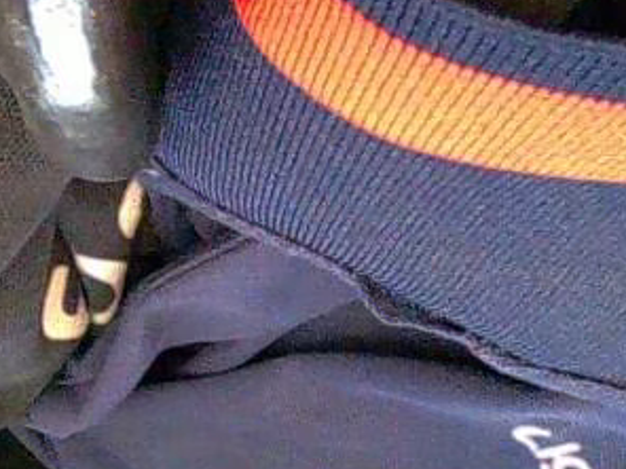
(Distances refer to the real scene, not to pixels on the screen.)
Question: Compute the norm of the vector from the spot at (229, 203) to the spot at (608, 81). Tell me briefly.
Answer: Estimated: 4.2 centimeters.

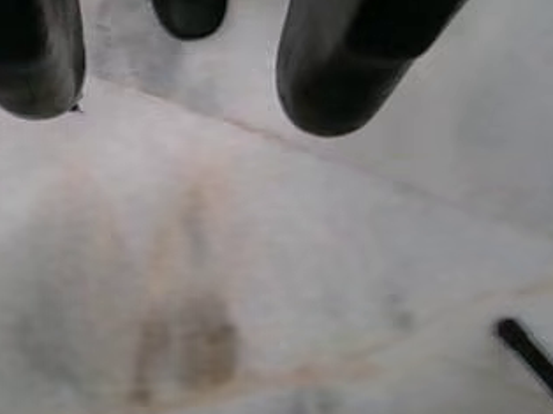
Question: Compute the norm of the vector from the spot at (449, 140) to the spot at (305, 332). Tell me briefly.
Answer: Estimated: 22.4 centimeters.

